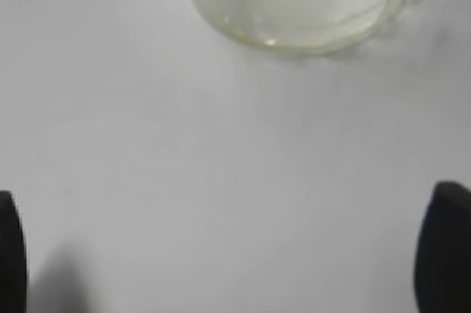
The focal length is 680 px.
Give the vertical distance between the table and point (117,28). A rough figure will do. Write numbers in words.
zero centimetres

